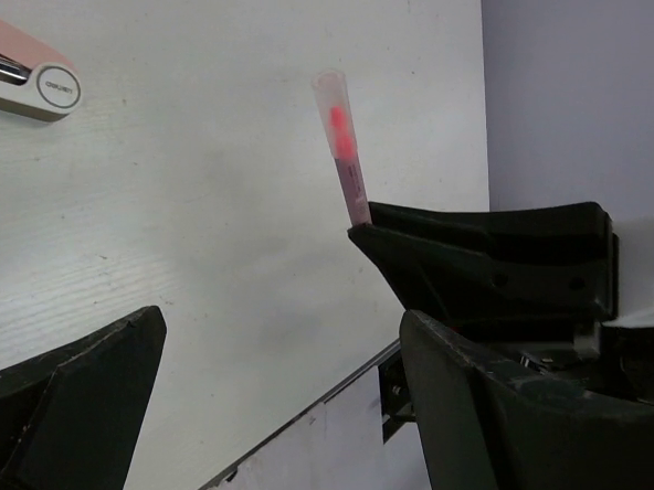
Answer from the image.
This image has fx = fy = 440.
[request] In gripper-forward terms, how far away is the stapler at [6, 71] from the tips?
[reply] Close to 12.5 centimetres.
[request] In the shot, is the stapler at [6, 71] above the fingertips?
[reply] Yes.
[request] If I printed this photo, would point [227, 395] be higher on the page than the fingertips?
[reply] No.
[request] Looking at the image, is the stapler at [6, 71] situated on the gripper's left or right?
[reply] Pretty sure it's left.
